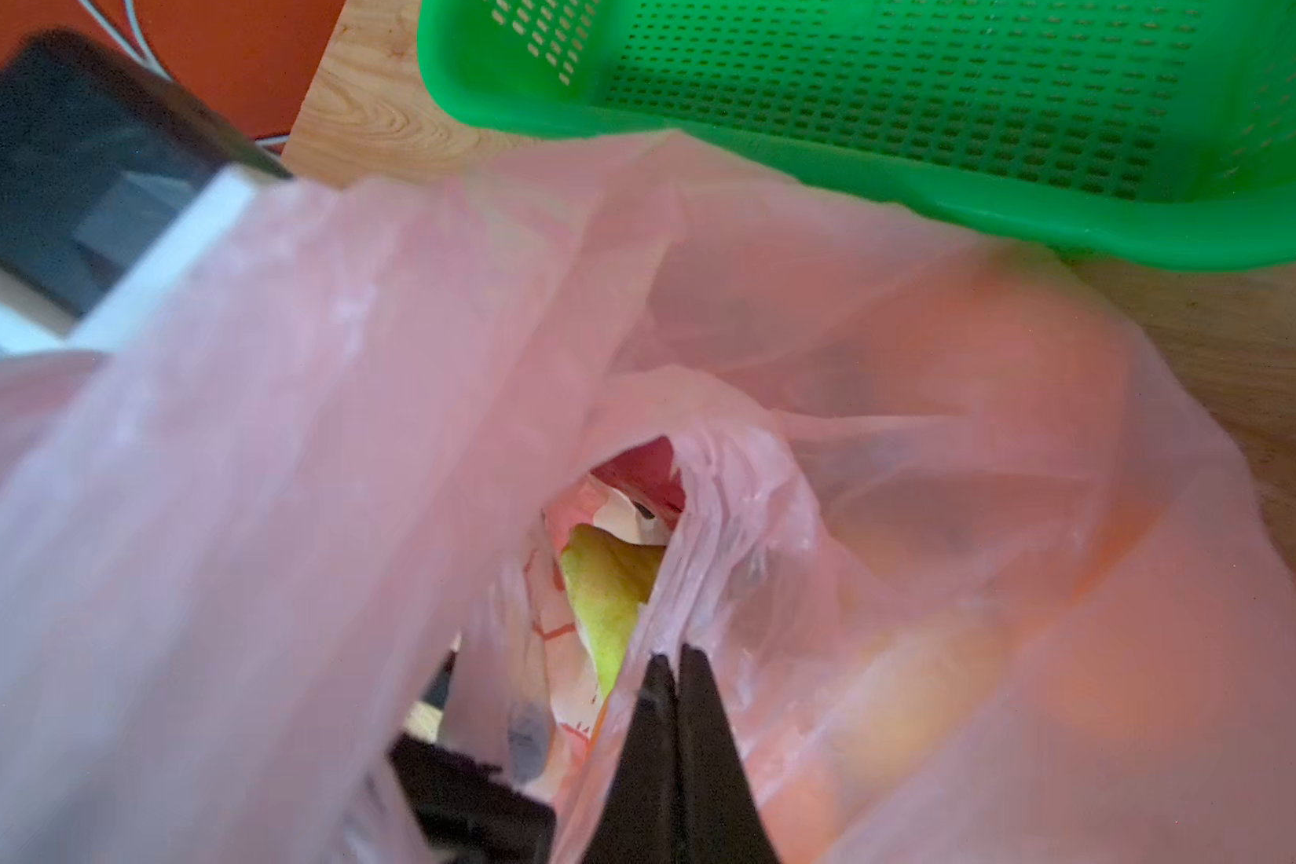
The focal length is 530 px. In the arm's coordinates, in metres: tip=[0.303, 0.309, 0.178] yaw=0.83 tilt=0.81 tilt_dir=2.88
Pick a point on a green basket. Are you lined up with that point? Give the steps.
Green basket: pixel (1002, 207)
Where the gripper would land if it went straight down: (830, 576)
Error right in the image ≈ 0.070 m
Error up in the image ≈ 0.101 m
Image right, in the arm's axes = (cos(yaw), sin(yaw)) = (cos(0.83), sin(0.83)) = (0.675, 0.738)
Image up, in the arm's axes = (-sin(yaw), cos(yaw)) = (-0.738, 0.675)
Move = error right × image right + error up × image up = 0.070 × (0.675, 0.738) + 0.101 × (-0.738, 0.675) = (-0.027, 0.120) m
Goal = tip + move = (0.303, 0.309) + (-0.027, 0.120) = (0.276, 0.429) m
Length of the move = √((-0.027)² + 0.120²) = 0.123 m
Lined up (within 0.02 m)? 0.123 ≥ 0.02, so no
